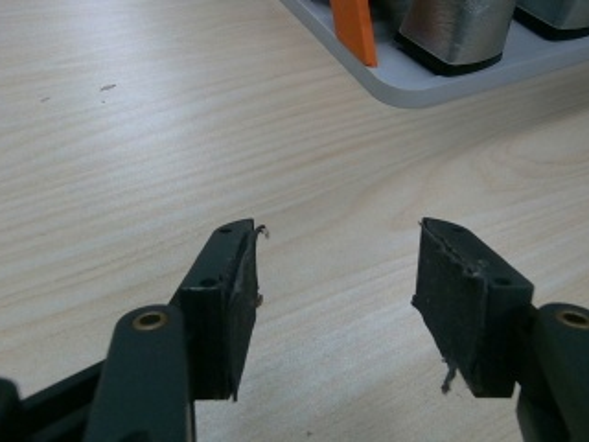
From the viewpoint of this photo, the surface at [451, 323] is 81 millimeters away.
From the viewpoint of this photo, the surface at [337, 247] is 166 millimeters away.
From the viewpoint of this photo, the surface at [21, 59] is 246 millimeters away.
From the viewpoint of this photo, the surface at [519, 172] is 200 millimeters away.
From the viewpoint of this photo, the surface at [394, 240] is 170 millimeters away.
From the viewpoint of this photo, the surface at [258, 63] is 253 millimeters away.
